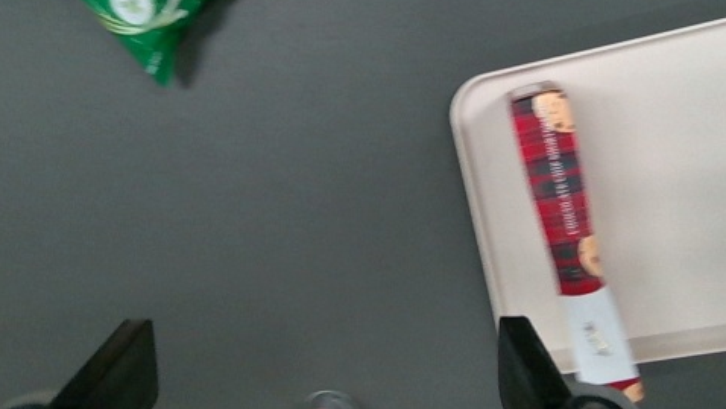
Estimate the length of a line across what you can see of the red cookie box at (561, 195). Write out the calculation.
True size ≈ 22.0 cm
Endpoints: (534, 91), (610, 385)
Size in the image = √((610 − 534)² + (385 − 91)²) = 304 px
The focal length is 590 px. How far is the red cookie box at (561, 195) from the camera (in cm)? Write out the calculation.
Depth = focal length × true size / size in the image = 590 × 22.0 / 304 = 42.7 cm
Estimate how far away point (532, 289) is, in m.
0.504
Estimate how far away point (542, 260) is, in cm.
50.0
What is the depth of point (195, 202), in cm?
55.0
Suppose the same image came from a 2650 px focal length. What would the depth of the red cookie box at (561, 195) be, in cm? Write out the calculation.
Depth = focal length × true size / size in the image = 2650 × 22.0 / 304 = 191.8 cm
